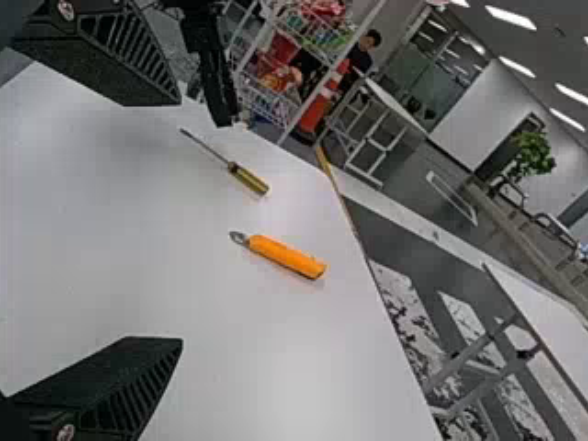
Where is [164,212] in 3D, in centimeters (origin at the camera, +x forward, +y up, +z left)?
(52.0, 1.0, 16.2)

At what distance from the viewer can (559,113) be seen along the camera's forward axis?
6548 mm

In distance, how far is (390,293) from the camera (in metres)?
2.410

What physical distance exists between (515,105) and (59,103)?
7659mm

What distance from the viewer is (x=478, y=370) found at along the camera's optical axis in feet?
4.890

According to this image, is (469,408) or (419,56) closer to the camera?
(469,408)

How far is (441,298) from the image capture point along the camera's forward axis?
2.822m

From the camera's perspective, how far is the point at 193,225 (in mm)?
534

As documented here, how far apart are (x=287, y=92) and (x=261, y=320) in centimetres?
124.0

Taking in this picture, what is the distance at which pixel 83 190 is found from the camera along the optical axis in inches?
18.41

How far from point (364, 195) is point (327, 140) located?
0.961 meters

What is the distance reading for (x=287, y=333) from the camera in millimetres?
476

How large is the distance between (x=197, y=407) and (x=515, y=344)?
10.920 feet

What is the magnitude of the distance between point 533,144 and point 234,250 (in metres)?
7.592

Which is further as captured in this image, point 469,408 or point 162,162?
point 469,408

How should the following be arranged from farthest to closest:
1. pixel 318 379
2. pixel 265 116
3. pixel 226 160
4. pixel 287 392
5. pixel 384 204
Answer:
pixel 384 204 > pixel 265 116 > pixel 226 160 > pixel 318 379 > pixel 287 392

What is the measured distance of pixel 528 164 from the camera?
6.748 m

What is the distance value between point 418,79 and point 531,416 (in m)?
5.900

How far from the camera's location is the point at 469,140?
702.0 cm

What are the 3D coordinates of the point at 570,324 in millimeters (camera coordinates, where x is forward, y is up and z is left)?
(1346, -375, -994)

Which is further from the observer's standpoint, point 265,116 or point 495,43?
point 495,43

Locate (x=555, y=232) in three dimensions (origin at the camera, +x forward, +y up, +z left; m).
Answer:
(6.725, -0.216, -4.684)

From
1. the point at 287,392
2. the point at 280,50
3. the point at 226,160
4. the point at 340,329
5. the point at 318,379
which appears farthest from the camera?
the point at 280,50
